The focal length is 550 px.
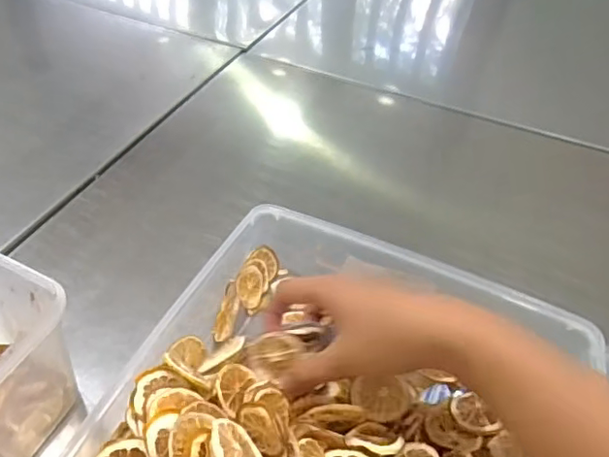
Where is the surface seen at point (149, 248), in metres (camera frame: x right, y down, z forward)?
(-0.156, 0.020, 0.534)

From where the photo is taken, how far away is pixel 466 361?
315 millimetres

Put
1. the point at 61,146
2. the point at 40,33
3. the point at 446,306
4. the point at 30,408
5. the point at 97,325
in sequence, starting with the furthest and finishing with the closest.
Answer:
the point at 40,33 → the point at 61,146 → the point at 97,325 → the point at 30,408 → the point at 446,306

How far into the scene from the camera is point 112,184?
0.577 metres

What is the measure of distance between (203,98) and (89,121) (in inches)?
5.85

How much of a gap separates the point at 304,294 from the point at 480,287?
0.495ft

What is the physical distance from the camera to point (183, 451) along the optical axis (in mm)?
300

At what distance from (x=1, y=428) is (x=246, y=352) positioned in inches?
6.77

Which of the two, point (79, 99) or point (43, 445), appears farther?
point (79, 99)

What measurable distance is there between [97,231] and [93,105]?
8.53 inches

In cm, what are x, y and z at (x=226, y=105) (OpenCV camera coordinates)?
(-10.6, -16.1, 70.9)

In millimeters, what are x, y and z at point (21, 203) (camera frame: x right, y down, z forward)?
(-301, -26, 552)

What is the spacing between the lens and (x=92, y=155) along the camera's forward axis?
0.616m

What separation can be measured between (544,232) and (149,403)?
0.722m

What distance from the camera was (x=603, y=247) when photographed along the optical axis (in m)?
0.733

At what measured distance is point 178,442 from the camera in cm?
30.2

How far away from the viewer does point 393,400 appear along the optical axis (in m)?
0.382

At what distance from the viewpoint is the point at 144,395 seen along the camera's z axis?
0.352 m

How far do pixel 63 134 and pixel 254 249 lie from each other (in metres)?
0.313

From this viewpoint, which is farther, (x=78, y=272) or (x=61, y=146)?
(x=61, y=146)

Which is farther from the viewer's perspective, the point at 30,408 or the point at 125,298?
the point at 125,298

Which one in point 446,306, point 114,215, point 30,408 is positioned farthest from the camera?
point 114,215

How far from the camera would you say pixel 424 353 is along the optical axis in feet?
1.091
